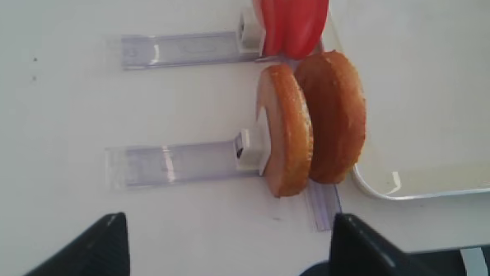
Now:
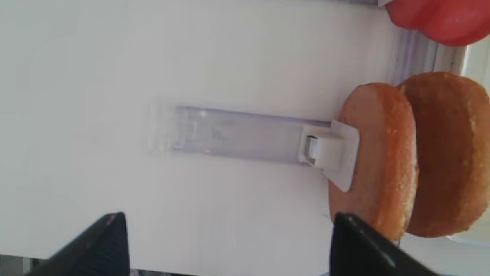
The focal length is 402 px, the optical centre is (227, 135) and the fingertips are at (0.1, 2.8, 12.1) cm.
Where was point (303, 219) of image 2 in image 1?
[257, 226]
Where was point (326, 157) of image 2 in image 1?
[251, 141]
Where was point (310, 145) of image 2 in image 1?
[238, 142]
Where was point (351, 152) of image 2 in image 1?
[265, 127]
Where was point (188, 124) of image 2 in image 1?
[138, 163]
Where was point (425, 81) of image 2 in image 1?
[303, 65]
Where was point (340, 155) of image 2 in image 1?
[260, 135]
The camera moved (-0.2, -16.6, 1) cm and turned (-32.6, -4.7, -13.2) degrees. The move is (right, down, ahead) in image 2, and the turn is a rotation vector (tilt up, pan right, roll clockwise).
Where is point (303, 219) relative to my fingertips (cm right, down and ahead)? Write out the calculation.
In image 1: (257, 226)
Lens distortion: small
Corrected for the turn = (257, 226) rotated by (32.6, 4.7, 13.2) degrees = (298, 1)
Parallax in y = 1 - 219 = -218 px
Pixels from centre = 1 - 135 = -134 px
Depth = (focal length * move down - pixels from centre * move ahead) / parallax = (402 * (-16.6) - (-134) * 1) / (-218) = (-6673.2 - (-134)) / (-218) = -6539.2 / (-218) = 30.0 cm
Right of the camera = (x - centre x) * depth / focal length = (303 - 227) * 30.0 / 402 = 5.7 cm
Down from the camera = (y - centre y) * depth / focal length = (219 - 135) * 30.0 / 402 = 6.3 cm
Offset = (right, down, depth) - fingertips = (5.7, 6.3, 30.0) - (0.1, 2.8, 12.1) = (5.6, 3.5, 17.9) cm
If I closed now, would that point be between the fingertips? no
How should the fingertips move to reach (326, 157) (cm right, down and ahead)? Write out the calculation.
In image 1: (251, 141)
Lens distortion: small
Corrected for the turn = (251, 141) rotated by (32.6, 4.7, 13.2) degrees = (320, -101)
Parallax in y = -101 - 157 = -258 px
Pixels from centre = -101 - 135 = -236 px
Depth = (focal length * move down - pixels from centre * move ahead) / parallax = (402 * (-16.6) - (-236) * 1) / (-258) = (-6673.2 - (-236)) / (-258) = -6437.2 / (-258) = 25.0 cm
Right of the camera = (x - centre x) * depth / focal length = (326 - 227) * 25.0 / 402 = 6.2 cm
Down from the camera = (y - centre y) * depth / focal length = (157 - 135) * 25.0 / 402 = 1.4 cm
Offset = (right, down, depth) - fingertips = (6.2, 1.4, 25.0) - (0.1, 2.8, 12.1) = (6.1, -1.4, 12.9) cm
If I closed now, would that point be between the fingertips? no
